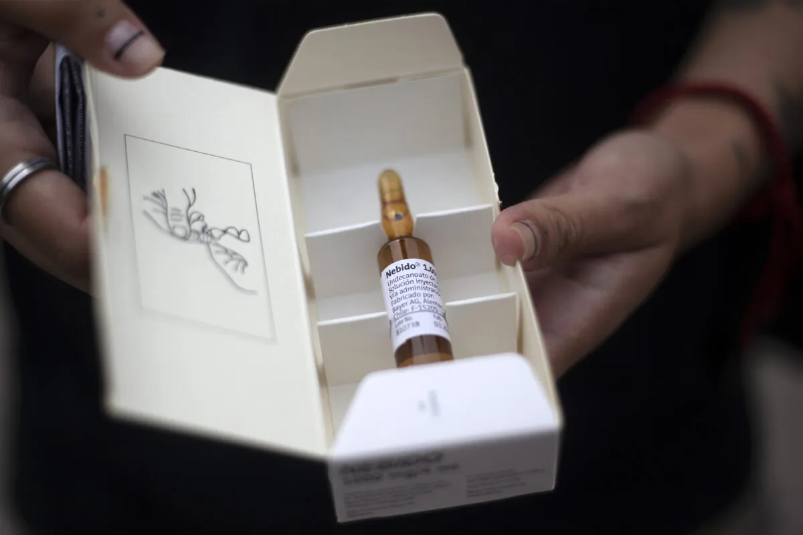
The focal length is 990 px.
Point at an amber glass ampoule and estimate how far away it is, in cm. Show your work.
Pixel: (410, 284)
Opposite edges: (386, 170), (426, 362)
Span in pixels = √((426 − 386)² + (362 − 170)²) = 196 px
Real span ≈ 6.2 cm
Distance = focal length × real span / span in pixels = 990 × 6.2 / 196 = 31.3 cm
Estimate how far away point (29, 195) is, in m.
0.31
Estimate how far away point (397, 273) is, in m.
0.32
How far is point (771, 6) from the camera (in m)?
0.41
